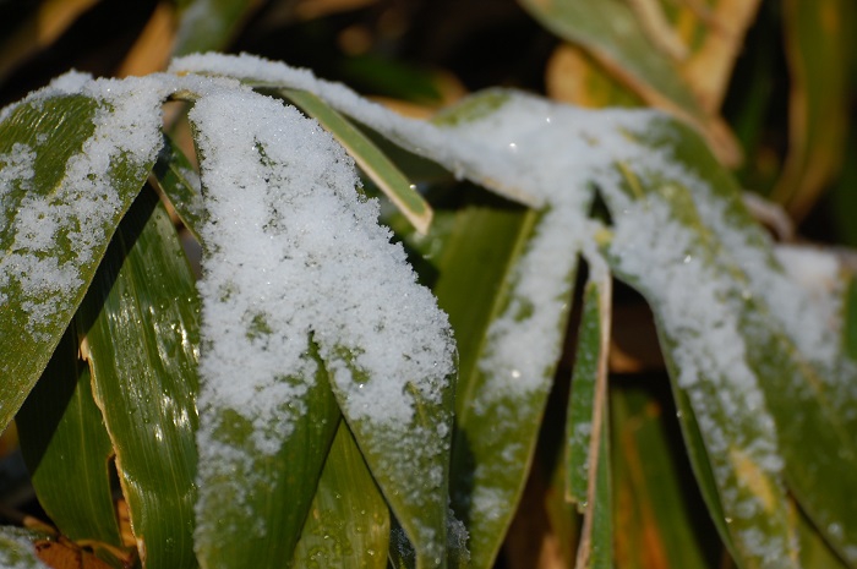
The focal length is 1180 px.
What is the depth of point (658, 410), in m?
0.498
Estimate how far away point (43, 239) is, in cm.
33.0
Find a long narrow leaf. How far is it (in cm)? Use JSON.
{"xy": [70, 448], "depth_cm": 34.5}
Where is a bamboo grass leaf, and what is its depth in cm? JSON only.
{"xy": [585, 392], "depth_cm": 40.3}
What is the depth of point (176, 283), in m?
0.349
